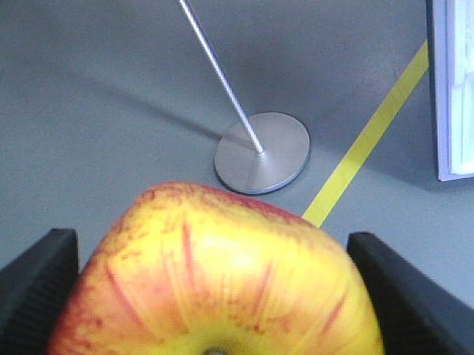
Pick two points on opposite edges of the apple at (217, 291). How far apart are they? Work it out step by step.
Real size ≈ 5.5 cm
Edges: (73, 291), (366, 291)
Apparent size = 366 − 73 = 293 px
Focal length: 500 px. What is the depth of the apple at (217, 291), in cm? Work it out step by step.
Distance = focal length × real size / apparent size = 500 × 5.5 / 293 = 9.4 cm
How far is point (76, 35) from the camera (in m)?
2.298
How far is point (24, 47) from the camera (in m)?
2.401
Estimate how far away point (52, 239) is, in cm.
10.7
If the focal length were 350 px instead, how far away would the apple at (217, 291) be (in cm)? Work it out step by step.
Distance = focal length × real size / apparent size = 350 × 5.5 / 293 = 6.6 cm
